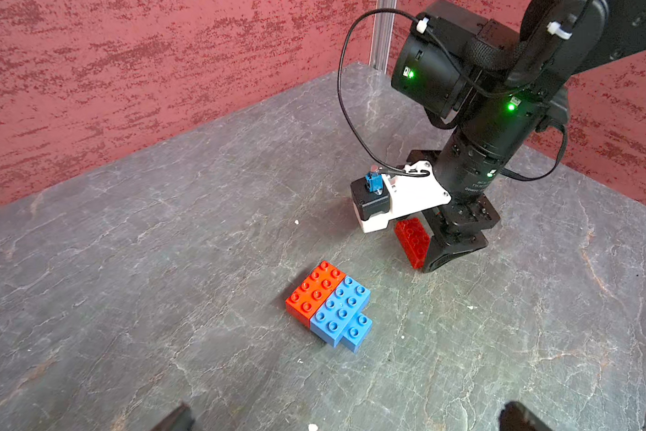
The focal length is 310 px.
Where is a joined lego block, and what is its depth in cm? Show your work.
Location: (349, 298)
Edges: (320, 337), (359, 283)
Span in pixels = sqrt((359 - 320)**2 + (337 - 283)**2) = 67 px
True span ~ 6.5 cm
Depth = focal length * true span / span in pixels = 310 * 6.5 / 67 = 30.1 cm
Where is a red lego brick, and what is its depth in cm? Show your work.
Location: (319, 285)
Edges: (295, 317), (331, 265)
Span in pixels = sqrt((331 - 295)**2 + (317 - 265)**2) = 63 px
True span ~ 6.5 cm
Depth = focal length * true span / span in pixels = 310 * 6.5 / 63 = 32.0 cm
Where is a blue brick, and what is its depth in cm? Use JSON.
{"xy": [358, 327], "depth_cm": 32.0}
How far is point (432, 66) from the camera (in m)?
0.264
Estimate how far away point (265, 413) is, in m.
0.283
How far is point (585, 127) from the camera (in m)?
0.565
